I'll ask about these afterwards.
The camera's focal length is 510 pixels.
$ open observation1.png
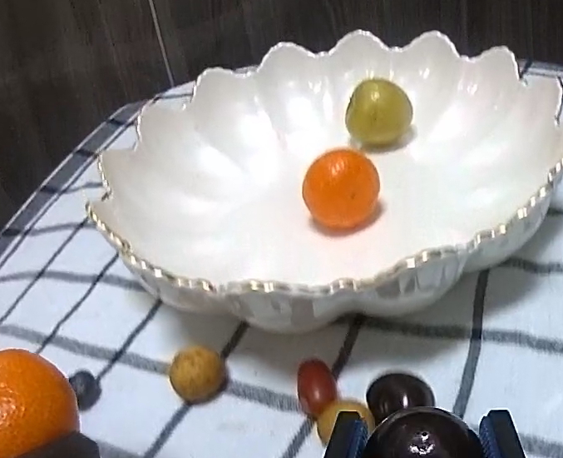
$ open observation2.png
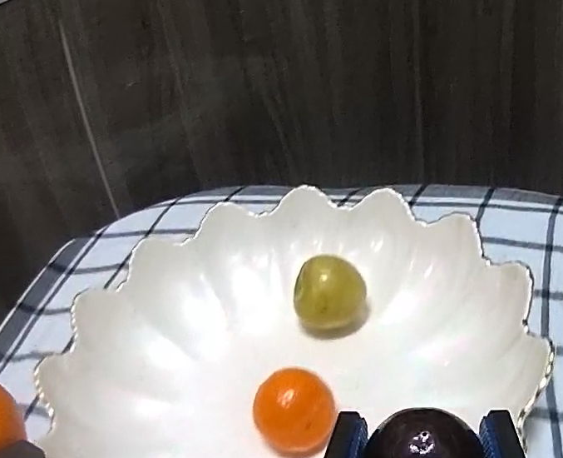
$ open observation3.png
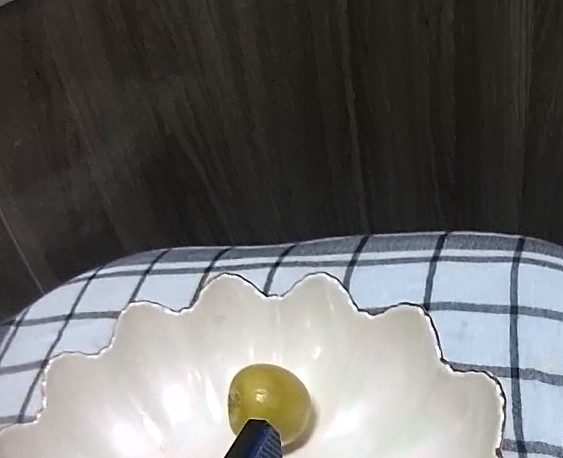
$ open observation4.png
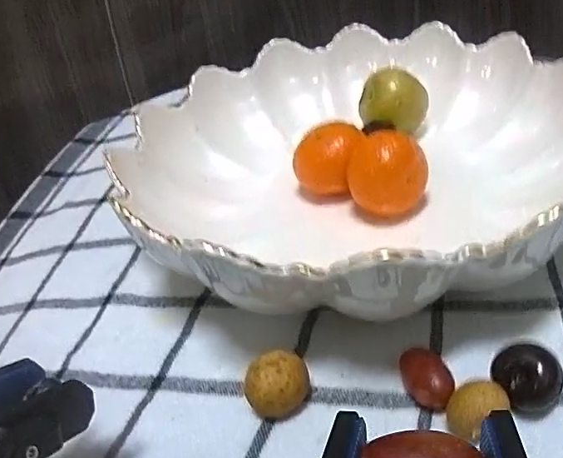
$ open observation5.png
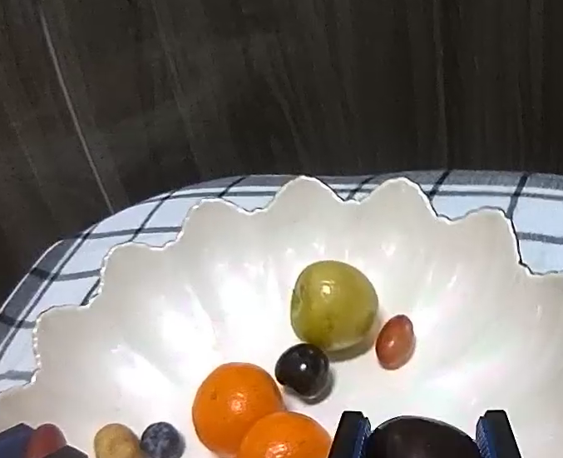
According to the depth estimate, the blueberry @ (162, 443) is 0.24 m from the camera.
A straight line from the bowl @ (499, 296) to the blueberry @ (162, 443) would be 0.19 m long.
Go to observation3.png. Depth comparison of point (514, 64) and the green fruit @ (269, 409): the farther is point (514, 64).
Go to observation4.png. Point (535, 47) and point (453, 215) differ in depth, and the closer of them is point (453, 215).
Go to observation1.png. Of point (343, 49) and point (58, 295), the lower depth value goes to point (58, 295).
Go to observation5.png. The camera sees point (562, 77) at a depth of 0.44 m.
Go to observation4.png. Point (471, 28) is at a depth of 0.65 m.
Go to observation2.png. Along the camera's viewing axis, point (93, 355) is 0.31 m out.
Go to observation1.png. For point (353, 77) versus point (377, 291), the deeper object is point (353, 77).
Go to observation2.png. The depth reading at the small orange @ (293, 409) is 0.25 m.
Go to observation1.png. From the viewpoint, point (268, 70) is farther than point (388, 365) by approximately 0.18 m.
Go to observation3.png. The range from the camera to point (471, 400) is 0.22 m.
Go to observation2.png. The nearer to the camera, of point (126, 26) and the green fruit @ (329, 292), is the green fruit @ (329, 292).
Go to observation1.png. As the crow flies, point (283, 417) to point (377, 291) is 0.07 m.
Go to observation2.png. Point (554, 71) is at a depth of 0.46 m.
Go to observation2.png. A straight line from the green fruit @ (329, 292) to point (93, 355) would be 0.16 m long.
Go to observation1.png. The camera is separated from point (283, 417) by 0.22 m.
